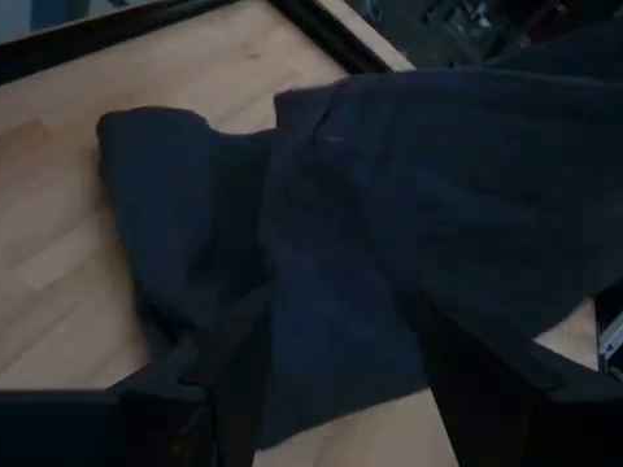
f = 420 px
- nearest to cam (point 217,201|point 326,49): Point 217,201.
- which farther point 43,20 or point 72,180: Point 43,20.
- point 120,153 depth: 0.35 m.
